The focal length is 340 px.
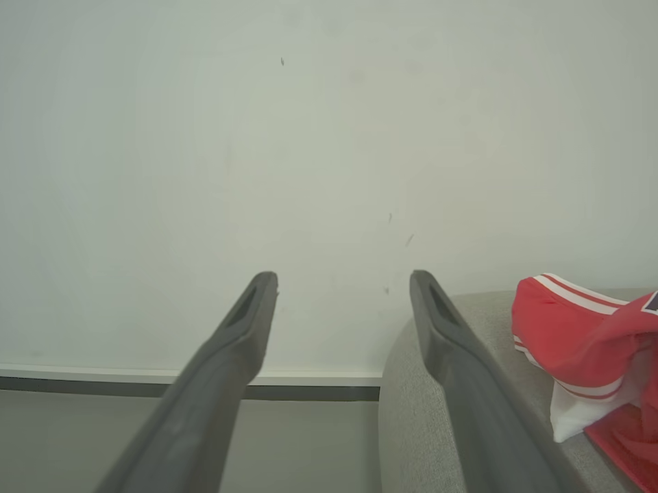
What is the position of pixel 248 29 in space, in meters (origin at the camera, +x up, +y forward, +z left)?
(0.270, 0.438, 0.099)

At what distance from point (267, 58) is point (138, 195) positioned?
0.912ft

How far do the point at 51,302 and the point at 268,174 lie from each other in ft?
1.553

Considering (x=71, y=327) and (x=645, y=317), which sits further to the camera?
(x=71, y=327)

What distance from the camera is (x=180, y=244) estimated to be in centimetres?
55.2

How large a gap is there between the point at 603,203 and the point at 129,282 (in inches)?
30.31

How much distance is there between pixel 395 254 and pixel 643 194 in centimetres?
37.9

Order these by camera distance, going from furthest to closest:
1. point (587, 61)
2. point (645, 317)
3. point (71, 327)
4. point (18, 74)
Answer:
point (71, 327) > point (18, 74) > point (587, 61) > point (645, 317)

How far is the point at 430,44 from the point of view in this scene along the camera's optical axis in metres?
0.421

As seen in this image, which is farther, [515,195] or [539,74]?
[515,195]

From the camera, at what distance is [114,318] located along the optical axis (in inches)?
24.23

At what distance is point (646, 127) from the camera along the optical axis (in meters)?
0.422

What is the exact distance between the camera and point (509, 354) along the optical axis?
0.278 metres

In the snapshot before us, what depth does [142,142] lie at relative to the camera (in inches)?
19.75

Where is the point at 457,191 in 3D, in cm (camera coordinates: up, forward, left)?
(8.1, 48.1, -18.9)

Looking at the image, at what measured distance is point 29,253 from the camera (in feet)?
1.903

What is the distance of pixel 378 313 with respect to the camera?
0.564m

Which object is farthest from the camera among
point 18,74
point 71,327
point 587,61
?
point 71,327

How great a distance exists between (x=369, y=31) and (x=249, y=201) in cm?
27.7

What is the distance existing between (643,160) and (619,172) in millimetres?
34

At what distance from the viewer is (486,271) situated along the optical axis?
0.520 m

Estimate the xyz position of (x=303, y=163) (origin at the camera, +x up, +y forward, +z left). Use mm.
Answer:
(118, 490, 35)

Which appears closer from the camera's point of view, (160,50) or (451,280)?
(160,50)
